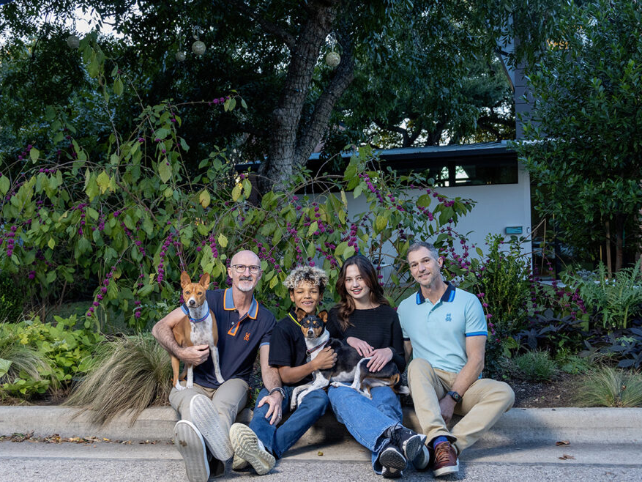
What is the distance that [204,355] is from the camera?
14.2 ft

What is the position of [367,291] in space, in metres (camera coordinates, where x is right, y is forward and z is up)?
(0.35, 4.61, -0.38)

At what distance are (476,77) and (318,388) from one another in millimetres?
22982

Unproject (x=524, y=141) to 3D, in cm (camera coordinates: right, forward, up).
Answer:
(301, 927, 148)

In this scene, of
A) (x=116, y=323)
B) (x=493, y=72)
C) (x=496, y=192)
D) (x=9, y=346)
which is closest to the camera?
(x=9, y=346)

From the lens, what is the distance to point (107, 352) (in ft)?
17.5

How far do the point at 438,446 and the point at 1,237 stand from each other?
181 inches

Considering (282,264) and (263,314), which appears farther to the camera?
(282,264)

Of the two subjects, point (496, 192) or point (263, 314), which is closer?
point (263, 314)

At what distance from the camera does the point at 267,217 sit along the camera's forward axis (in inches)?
232

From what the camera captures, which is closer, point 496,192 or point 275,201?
point 275,201

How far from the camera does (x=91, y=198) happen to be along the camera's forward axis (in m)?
5.35

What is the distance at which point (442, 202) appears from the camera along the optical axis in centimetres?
592

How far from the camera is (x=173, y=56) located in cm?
1162

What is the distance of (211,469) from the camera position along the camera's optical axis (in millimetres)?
3841

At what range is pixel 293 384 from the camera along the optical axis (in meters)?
4.47

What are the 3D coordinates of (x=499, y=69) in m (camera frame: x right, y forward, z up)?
(7.06, 24.77, 6.79)

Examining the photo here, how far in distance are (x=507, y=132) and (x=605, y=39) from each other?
1971 centimetres

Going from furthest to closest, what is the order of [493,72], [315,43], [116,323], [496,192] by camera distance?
[493,72]
[496,192]
[315,43]
[116,323]

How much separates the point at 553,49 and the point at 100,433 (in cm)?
778

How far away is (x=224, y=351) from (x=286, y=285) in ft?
2.21

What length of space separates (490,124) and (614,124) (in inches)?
793

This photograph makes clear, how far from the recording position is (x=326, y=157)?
14.1 metres
